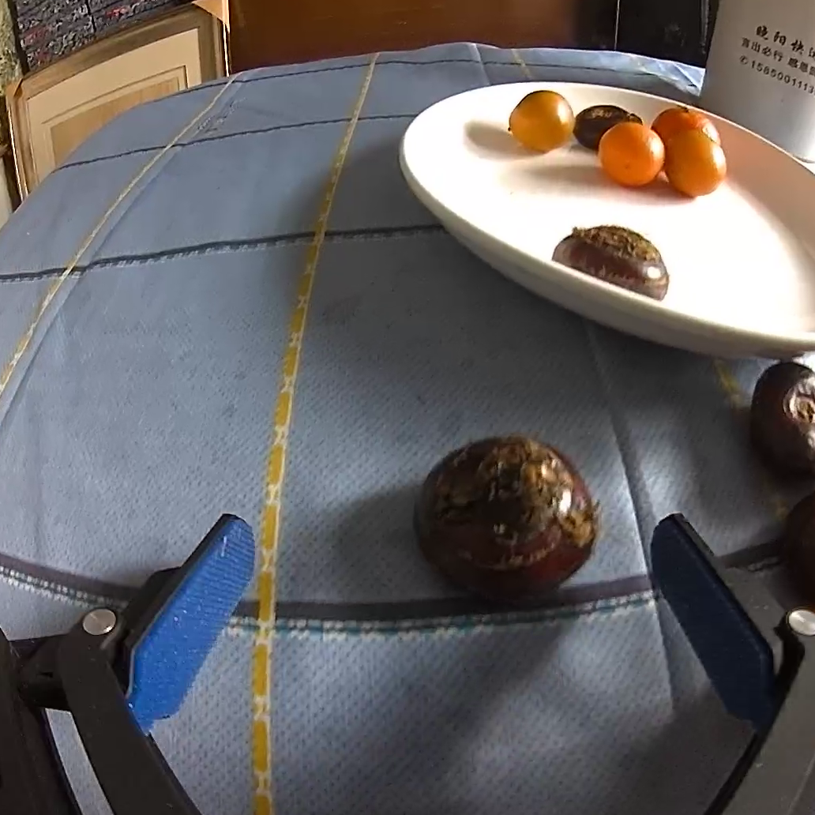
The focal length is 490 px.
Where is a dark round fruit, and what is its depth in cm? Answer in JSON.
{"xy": [503, 515], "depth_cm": 10.6}
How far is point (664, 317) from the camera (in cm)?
12.7
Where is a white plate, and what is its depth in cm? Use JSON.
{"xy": [775, 269], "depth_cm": 19.7}
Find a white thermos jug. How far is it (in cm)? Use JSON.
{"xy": [779, 55], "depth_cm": 26.8}
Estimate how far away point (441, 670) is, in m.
0.103
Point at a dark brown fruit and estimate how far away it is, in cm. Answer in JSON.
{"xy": [617, 255], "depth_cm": 14.8}
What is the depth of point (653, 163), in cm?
21.6
